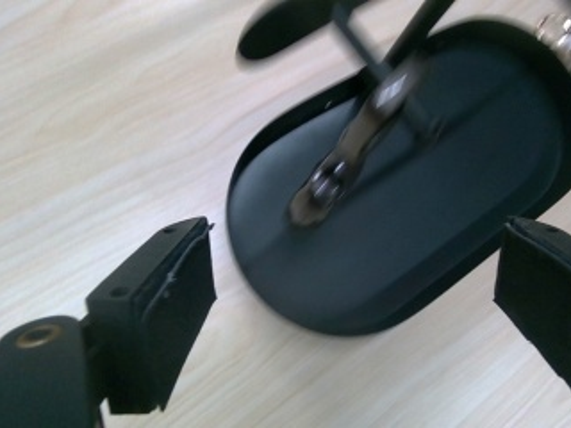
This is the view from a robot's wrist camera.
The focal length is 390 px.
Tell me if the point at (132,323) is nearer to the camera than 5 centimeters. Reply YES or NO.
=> NO
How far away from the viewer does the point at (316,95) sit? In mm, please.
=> 276 millimeters
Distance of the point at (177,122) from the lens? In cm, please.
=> 26.9 centimeters
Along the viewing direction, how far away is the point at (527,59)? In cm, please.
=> 30.1 centimeters
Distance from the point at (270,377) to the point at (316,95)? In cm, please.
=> 19.3 centimeters
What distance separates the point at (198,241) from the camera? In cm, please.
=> 9.0 centimeters
